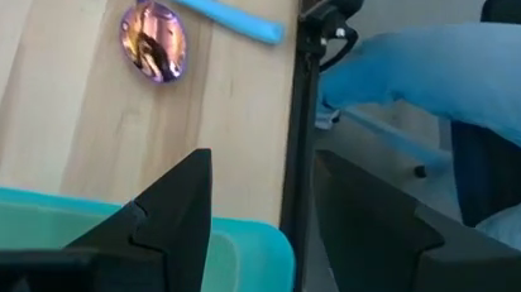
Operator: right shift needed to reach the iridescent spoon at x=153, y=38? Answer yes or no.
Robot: no
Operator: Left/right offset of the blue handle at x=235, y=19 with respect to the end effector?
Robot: Something like 0.4 centimeters to the left.
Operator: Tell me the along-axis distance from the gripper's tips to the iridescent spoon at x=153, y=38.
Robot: 16.4 centimeters in the pointing direction.
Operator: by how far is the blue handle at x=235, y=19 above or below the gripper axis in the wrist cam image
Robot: 0.6 centimeters up in the wrist view.
